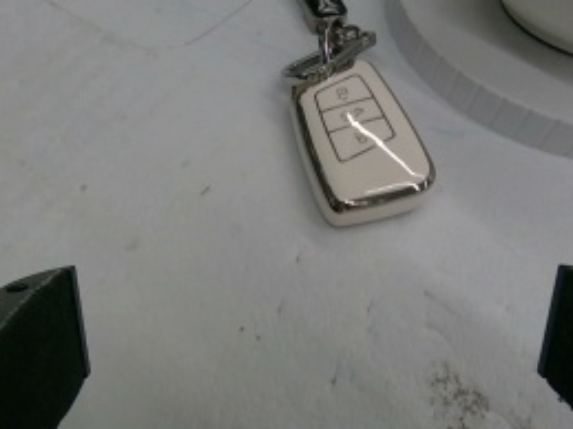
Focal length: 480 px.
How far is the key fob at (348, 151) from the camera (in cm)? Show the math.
Physical span ~ 4.1 cm
Edges: (306, 171), (410, 122)
Span in the image = sqrt((410 - 306)**2 + (171 - 122)**2) = 115 px
Depth = focal length * physical span / span in the image = 480 * 4.1 / 115 = 17.1 cm
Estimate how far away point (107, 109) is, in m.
0.192
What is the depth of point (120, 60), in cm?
20.4
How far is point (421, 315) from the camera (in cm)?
15.2
